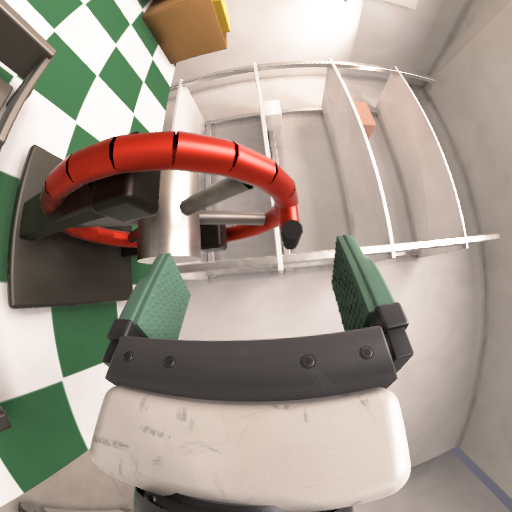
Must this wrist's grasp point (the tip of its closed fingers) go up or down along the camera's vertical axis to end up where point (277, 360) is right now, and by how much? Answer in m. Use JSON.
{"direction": "down", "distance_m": 0.022}

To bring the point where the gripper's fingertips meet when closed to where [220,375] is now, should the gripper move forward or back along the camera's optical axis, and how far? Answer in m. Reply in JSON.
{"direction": "back", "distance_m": 0.074}

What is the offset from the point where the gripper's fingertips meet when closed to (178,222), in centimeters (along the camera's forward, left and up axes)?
(5.5, 6.8, 3.8)

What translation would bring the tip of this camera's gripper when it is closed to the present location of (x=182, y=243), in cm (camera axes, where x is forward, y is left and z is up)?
(5.5, 6.4, 1.9)

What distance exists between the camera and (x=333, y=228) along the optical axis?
4.068 ft

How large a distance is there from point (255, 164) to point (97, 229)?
0.738 feet

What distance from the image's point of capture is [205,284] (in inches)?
51.29

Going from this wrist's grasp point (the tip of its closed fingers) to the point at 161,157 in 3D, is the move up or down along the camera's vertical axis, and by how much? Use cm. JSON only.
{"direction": "up", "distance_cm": 5.7}

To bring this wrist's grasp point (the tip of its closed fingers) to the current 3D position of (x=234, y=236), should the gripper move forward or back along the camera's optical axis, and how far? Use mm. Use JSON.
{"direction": "forward", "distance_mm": 174}

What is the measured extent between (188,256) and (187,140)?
0.114 metres

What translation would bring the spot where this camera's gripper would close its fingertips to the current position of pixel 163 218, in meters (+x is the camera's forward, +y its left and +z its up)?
(0.049, 0.080, 0.041)

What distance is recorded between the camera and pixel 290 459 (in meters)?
0.035

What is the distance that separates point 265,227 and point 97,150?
0.202m

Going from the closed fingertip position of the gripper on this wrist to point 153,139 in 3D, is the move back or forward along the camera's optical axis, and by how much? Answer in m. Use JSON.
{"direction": "back", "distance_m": 0.041}

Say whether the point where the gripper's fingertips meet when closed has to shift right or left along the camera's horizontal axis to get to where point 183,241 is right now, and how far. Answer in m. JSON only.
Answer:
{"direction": "left", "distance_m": 0.063}

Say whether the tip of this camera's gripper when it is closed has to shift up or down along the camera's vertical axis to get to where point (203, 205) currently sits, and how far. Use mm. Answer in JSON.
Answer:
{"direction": "up", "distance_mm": 49}

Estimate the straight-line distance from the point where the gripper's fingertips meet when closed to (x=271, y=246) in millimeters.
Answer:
1150

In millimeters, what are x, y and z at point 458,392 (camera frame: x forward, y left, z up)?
(962, -1599, -1078)

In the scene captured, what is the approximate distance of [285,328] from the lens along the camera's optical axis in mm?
1216

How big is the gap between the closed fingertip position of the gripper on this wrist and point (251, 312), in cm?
116.5
